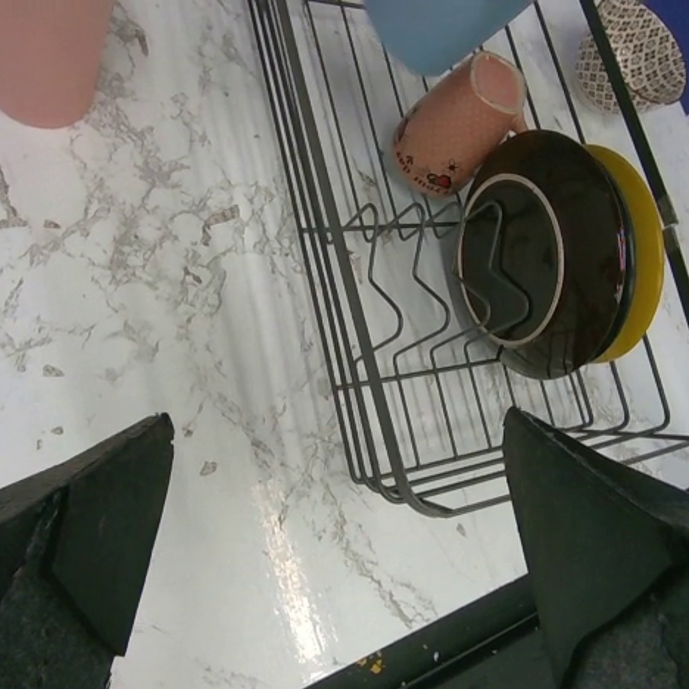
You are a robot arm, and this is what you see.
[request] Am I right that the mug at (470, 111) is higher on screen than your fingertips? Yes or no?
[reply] Yes.
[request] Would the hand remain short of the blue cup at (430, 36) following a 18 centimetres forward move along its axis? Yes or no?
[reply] Yes.
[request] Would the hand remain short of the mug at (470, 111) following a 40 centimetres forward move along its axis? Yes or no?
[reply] No.
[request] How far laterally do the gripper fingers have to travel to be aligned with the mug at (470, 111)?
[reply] Right: 8.3 centimetres.
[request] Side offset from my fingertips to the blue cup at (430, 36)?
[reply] Right: 5.2 centimetres.
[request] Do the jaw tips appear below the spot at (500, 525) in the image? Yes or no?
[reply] No.
